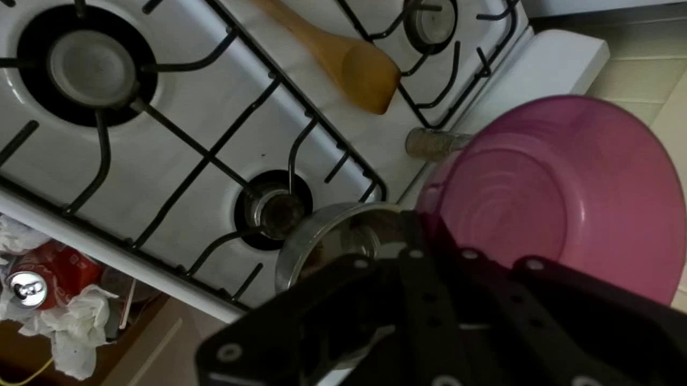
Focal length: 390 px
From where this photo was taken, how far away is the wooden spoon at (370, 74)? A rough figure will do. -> 45 cm
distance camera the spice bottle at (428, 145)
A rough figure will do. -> 50 cm
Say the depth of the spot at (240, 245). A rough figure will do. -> 46 cm
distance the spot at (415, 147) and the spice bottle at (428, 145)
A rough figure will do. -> 2 cm
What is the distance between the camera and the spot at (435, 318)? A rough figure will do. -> 9 cm
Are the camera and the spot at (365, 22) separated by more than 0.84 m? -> no
